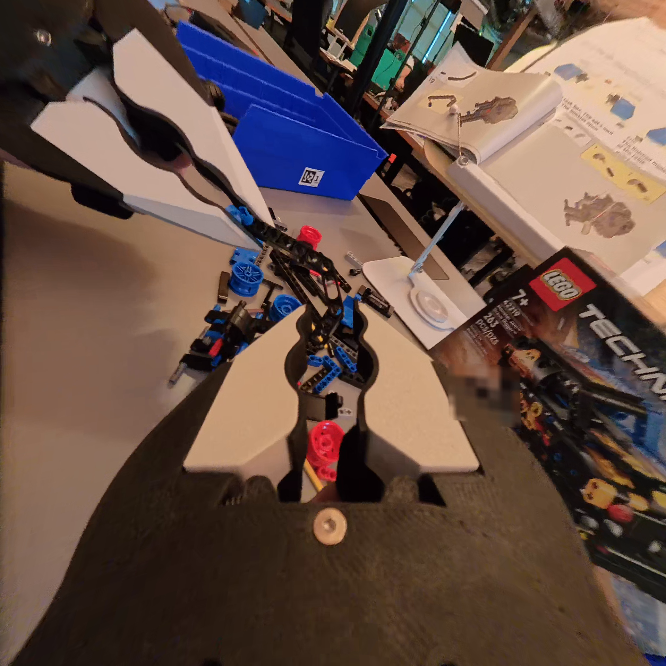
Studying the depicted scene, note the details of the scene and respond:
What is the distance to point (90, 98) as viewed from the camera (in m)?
0.135

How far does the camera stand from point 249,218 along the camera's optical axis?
0.458 feet

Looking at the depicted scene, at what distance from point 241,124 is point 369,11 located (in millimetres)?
3086

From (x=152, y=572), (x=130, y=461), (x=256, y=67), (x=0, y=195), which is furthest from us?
(x=256, y=67)

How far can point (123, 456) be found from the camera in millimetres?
164

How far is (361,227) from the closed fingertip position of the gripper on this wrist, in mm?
412

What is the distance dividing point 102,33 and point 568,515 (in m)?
0.236

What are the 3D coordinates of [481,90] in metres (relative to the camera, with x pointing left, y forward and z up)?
(-0.187, 0.352, 0.305)

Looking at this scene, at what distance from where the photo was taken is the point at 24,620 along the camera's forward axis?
0.385ft

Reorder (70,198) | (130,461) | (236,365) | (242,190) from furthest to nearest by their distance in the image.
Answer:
(70,198) → (242,190) → (236,365) → (130,461)

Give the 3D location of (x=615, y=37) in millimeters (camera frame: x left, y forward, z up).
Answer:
(-359, 355, 374)

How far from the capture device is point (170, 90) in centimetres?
13.1

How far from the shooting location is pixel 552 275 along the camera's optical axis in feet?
0.706

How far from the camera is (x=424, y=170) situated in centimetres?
195.6

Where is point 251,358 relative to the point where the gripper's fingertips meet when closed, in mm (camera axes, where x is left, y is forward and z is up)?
(28, -58, -23)

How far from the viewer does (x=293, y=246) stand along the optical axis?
13.9 cm

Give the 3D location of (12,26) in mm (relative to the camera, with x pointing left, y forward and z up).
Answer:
(127, 111, 121)

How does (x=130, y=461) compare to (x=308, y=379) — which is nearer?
(x=130, y=461)

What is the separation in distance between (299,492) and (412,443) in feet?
0.518

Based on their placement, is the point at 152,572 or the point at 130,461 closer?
the point at 152,572

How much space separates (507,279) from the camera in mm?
1378

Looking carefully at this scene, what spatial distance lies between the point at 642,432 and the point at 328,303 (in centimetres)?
26.9

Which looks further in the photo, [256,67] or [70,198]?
[256,67]

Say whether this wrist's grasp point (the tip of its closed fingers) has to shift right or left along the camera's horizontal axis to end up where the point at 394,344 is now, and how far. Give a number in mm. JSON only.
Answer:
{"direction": "right", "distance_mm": 22}

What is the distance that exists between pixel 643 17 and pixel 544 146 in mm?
313

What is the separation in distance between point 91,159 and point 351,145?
0.409 meters

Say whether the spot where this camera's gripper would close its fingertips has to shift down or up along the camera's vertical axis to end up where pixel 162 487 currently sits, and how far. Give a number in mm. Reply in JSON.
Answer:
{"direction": "down", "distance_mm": 47}
